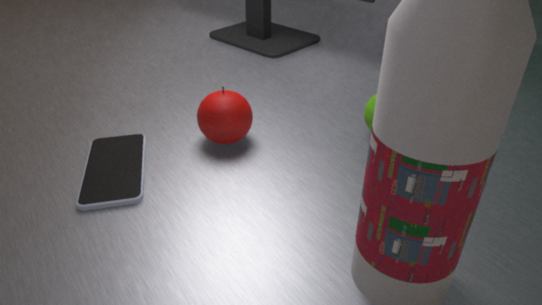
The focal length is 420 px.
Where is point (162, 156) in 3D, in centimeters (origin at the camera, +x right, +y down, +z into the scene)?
(-14.5, 0.5, 56.3)

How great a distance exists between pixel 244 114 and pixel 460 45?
351 millimetres

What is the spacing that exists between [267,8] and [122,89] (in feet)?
1.183

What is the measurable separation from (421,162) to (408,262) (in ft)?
0.303

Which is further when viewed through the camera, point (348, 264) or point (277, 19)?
point (277, 19)

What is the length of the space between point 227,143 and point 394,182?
0.311 m

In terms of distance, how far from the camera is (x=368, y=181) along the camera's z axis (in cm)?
33.0

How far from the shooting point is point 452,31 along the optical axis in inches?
9.26

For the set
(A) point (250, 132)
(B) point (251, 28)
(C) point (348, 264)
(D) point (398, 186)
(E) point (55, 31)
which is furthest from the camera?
(E) point (55, 31)

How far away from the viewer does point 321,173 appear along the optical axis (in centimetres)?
53.0

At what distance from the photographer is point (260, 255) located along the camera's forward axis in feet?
1.364

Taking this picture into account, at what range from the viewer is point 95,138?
602 mm

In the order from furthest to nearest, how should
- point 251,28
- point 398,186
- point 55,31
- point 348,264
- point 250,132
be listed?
point 55,31 > point 251,28 > point 250,132 > point 348,264 > point 398,186

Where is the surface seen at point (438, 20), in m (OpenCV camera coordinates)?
(0.095, -0.075, 0.239)

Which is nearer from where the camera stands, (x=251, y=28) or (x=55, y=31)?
(x=251, y=28)

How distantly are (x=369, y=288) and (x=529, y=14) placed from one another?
0.791 ft

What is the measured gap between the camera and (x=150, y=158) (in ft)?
1.830

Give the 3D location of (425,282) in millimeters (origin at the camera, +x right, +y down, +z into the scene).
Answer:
(123, 104, 337)

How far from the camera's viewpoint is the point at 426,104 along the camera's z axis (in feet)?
0.849

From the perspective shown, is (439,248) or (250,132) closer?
(439,248)

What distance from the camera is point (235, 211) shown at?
1.542 ft

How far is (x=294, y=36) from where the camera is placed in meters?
0.959

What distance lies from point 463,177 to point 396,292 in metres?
0.122
